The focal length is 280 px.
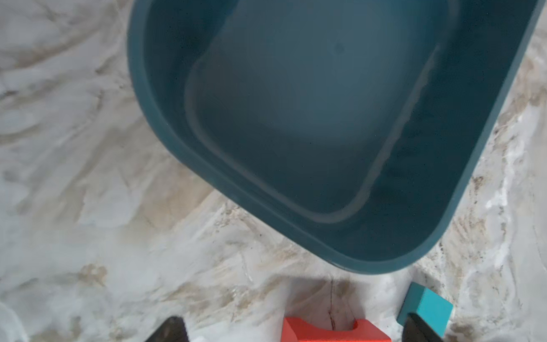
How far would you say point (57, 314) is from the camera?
5.92 inches

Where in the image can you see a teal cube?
(425,307)

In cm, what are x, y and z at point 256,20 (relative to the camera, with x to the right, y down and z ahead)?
(-1.0, -8.9, 17.8)

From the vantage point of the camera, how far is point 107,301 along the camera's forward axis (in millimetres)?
155

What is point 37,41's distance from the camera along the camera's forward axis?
15.3 cm

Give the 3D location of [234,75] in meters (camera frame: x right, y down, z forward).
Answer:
(-0.023, -0.054, 0.174)

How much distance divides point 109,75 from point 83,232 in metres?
0.078

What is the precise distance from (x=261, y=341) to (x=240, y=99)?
137 mm

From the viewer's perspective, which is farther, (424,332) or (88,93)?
(88,93)

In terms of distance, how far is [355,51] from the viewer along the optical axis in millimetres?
193

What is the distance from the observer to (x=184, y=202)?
0.165m

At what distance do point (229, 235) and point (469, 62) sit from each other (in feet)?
0.607

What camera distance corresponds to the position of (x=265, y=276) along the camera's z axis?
0.566 ft

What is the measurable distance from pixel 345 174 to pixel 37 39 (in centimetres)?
18.3

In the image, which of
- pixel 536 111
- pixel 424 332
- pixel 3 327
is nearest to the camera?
pixel 424 332

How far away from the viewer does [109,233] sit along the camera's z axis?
156 millimetres

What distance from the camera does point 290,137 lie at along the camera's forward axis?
18.0cm

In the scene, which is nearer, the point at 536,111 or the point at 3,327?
the point at 3,327
